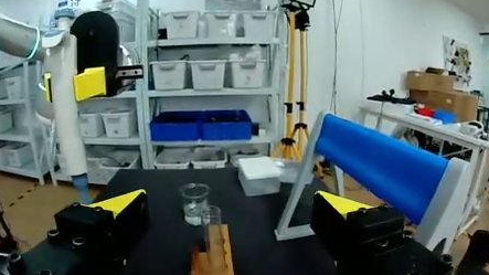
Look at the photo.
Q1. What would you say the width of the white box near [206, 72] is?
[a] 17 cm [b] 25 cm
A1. b

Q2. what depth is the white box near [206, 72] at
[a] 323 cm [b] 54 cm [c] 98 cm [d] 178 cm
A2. d

